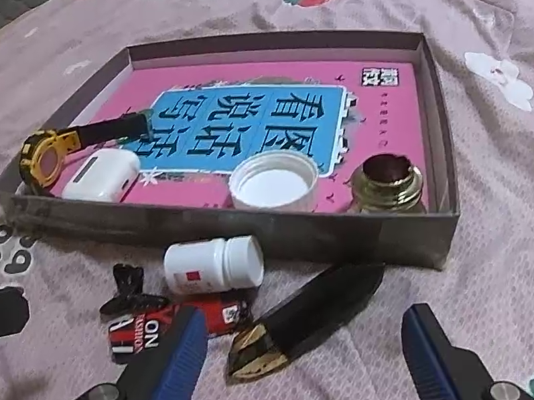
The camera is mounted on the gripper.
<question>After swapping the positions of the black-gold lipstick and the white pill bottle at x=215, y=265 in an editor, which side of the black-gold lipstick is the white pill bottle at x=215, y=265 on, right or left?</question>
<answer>right</answer>
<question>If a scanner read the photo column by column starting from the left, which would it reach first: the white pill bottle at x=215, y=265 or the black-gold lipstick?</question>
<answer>the white pill bottle</answer>
